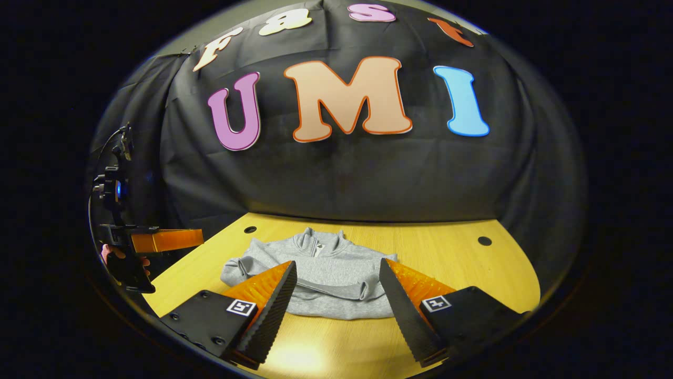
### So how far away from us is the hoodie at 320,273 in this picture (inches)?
13.1

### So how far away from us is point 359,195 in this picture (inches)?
21.3

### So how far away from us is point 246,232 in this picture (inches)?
22.2

